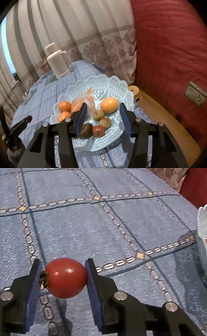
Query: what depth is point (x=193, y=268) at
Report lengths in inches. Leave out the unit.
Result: 8.9
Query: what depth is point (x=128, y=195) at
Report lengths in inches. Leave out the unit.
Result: 12.3
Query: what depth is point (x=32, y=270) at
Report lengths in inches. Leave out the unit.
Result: 4.0
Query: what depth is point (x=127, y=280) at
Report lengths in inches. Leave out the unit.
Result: 7.5
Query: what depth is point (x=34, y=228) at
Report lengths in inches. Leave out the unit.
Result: 8.3
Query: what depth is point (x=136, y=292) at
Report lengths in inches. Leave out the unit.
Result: 7.3
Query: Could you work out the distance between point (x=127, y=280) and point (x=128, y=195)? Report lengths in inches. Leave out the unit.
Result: 7.3
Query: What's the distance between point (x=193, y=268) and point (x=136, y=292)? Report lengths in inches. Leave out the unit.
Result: 4.2
